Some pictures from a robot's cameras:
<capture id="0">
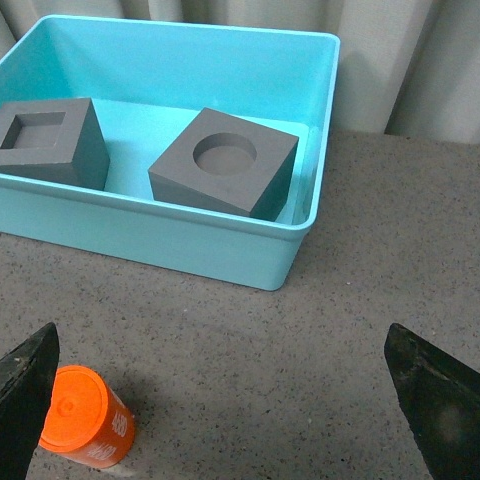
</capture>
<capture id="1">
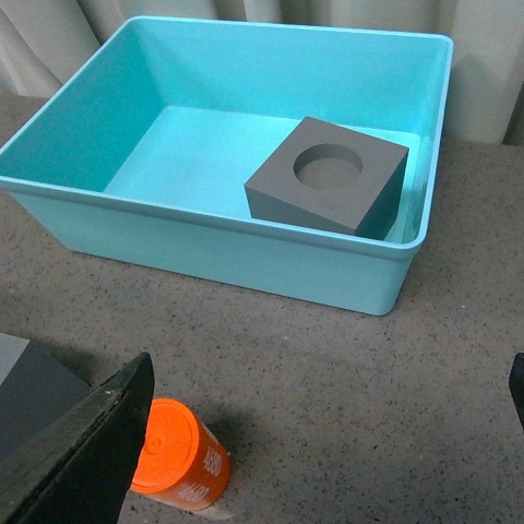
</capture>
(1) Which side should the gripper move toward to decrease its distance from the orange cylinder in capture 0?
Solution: Left
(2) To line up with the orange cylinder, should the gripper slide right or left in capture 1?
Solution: Left
